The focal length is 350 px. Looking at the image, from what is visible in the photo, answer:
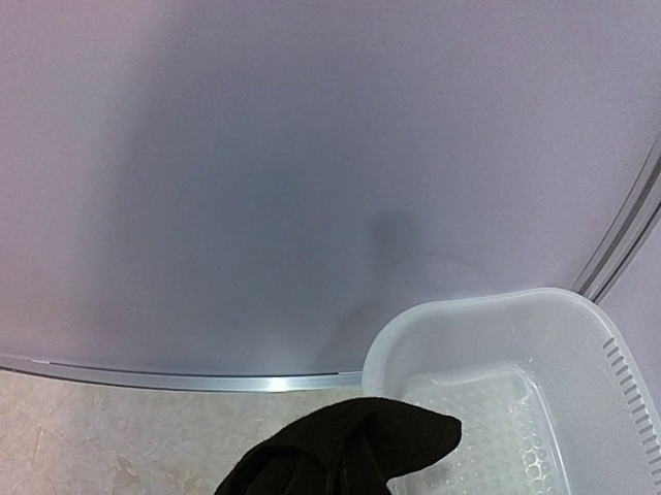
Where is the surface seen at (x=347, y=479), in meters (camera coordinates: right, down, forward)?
(0.003, 0.047, 0.061)

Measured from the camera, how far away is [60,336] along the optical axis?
36.5 cm

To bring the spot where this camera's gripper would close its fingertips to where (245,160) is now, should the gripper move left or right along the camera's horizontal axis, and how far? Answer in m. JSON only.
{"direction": "left", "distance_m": 0.056}

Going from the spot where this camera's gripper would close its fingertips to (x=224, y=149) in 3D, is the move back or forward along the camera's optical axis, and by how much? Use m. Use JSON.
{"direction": "forward", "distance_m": 0.114}

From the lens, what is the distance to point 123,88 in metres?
0.169

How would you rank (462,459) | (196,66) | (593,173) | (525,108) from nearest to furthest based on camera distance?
1. (196,66)
2. (525,108)
3. (593,173)
4. (462,459)

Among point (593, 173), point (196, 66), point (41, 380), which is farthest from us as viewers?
point (41, 380)

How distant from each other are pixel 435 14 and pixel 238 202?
17.4 centimetres

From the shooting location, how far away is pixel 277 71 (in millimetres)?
175

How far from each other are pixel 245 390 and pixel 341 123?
0.359m

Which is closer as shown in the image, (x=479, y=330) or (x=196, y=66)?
(x=196, y=66)

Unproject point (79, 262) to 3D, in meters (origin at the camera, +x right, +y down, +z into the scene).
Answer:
(-0.235, 0.015, 0.269)

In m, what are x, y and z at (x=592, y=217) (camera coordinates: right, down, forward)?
(0.245, -0.028, 0.269)

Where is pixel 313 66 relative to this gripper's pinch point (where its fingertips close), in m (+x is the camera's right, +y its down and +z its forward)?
(-0.011, -0.150, 0.081)

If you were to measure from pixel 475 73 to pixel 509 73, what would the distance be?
0.078ft

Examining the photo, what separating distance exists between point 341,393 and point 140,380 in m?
0.280

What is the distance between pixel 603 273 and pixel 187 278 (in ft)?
1.398

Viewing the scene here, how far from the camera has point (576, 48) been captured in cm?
16.2

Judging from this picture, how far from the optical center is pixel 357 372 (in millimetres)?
437

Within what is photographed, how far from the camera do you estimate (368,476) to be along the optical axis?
2.38 inches

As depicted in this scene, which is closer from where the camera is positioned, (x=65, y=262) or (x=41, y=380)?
(x=65, y=262)

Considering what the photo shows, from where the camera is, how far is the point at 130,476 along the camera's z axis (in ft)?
1.062

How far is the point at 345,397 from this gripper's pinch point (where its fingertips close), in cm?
34.8

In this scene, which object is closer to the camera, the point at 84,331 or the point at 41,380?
the point at 84,331

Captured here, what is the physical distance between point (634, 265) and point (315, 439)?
37.7 cm

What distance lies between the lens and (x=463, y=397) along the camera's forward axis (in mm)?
400

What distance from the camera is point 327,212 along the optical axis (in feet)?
0.819
